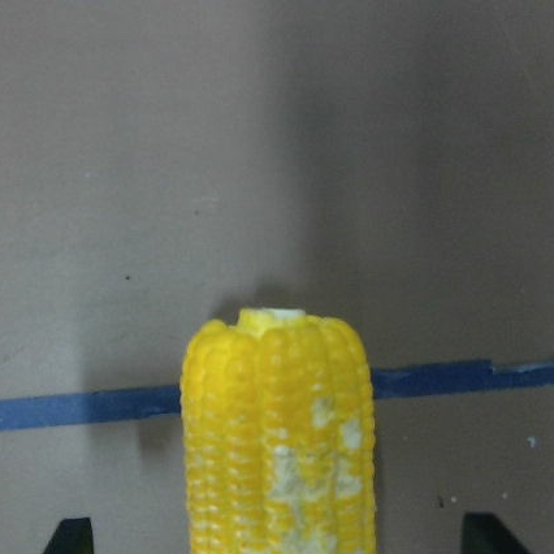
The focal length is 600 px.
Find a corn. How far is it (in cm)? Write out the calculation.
Location: (276, 384)
Endpoints: (186, 468), (372, 466)
Span in pixels = sqrt((372 - 186)^2 + (468 - 466)^2) = 186 px
Physical span ≈ 4.7 cm
Depth = focal length * physical span / span in pixels = 600 * 4.7 / 186 = 15.2 cm
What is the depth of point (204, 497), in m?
0.15
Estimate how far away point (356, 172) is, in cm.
18.2
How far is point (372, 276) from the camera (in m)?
0.18
